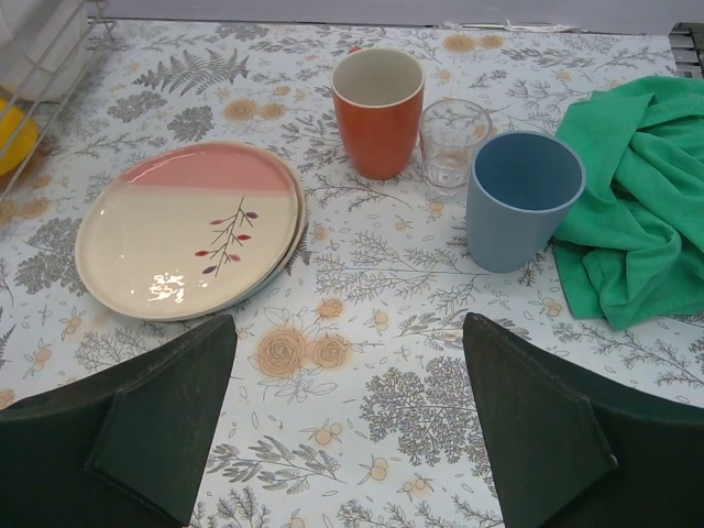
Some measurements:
Q: Is the orange mug's width under 0.04 m? True or false?
A: false
Q: I need the length of the orange mug.
A: 0.119 m
Q: What's the camera depth reading for the green cloth?
A: 0.316 m
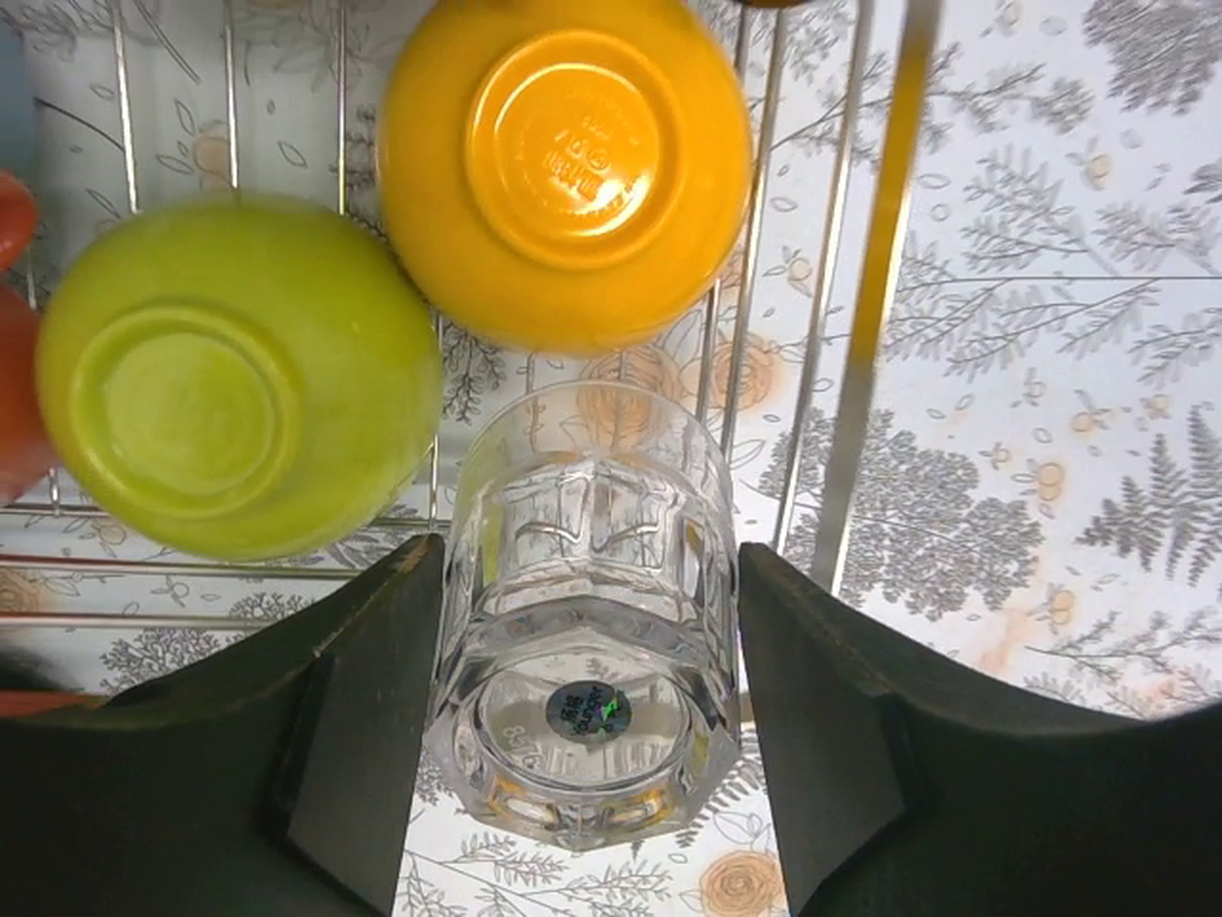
Q: Is the green bowl near (239, 358)'s width under 0.14 m? True or false?
A: true
Q: What's the camera depth reading for the green bowl near (239, 358)?
A: 0.176 m
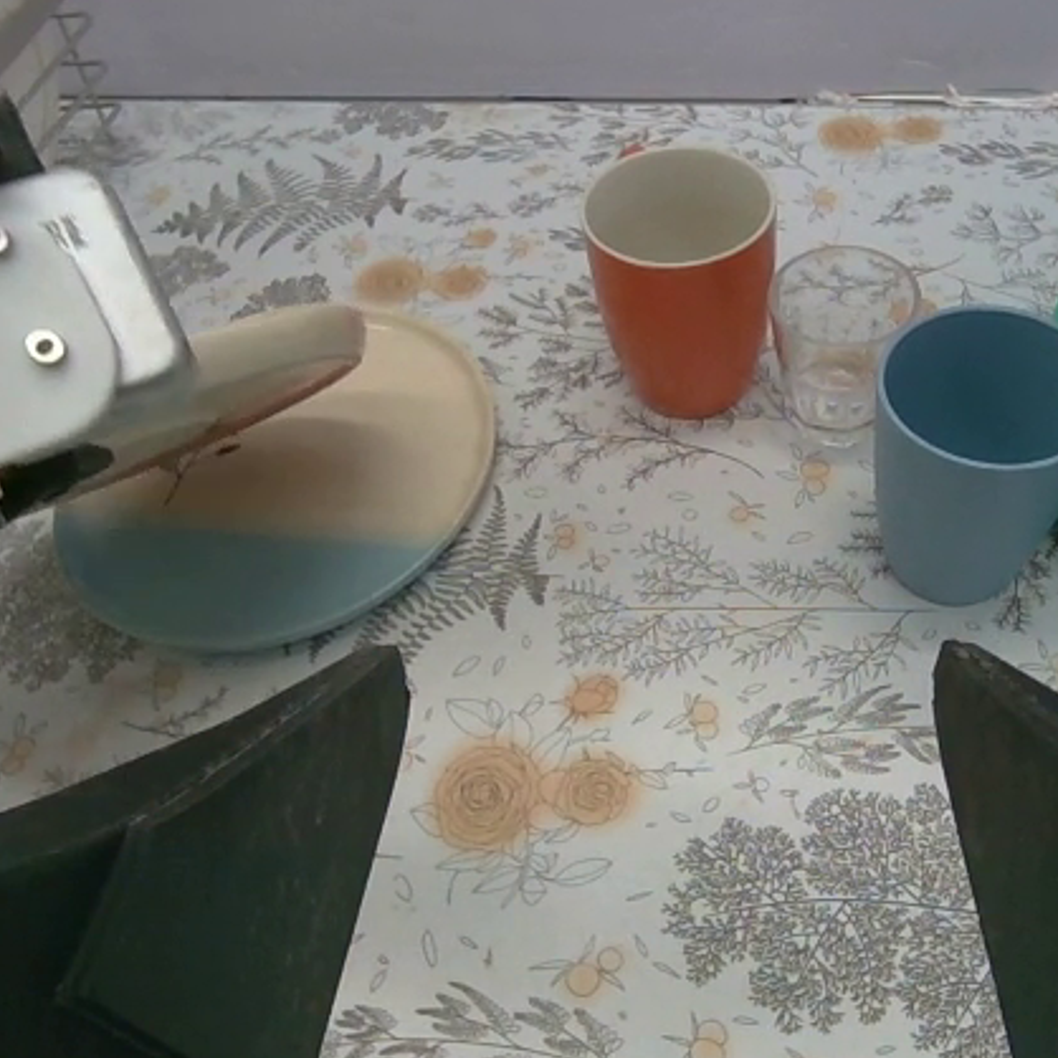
Q: What's the camera depth reading for the blue cup?
A: 0.381 m
